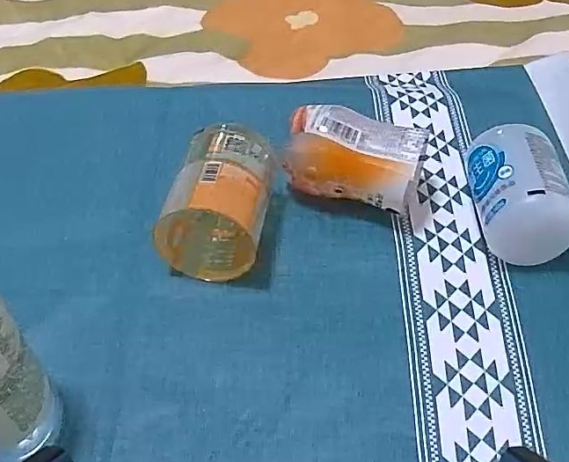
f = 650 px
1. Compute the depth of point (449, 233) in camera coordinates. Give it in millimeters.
Looks like 418 mm.
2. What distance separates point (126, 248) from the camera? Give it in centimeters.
Approximately 41.1 cm.
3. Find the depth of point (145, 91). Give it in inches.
It's about 20.7 in away.
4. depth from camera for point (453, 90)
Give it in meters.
0.528 m or so.
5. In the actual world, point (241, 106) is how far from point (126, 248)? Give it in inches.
Somewhere around 6.3 in.
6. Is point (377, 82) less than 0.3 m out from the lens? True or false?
False
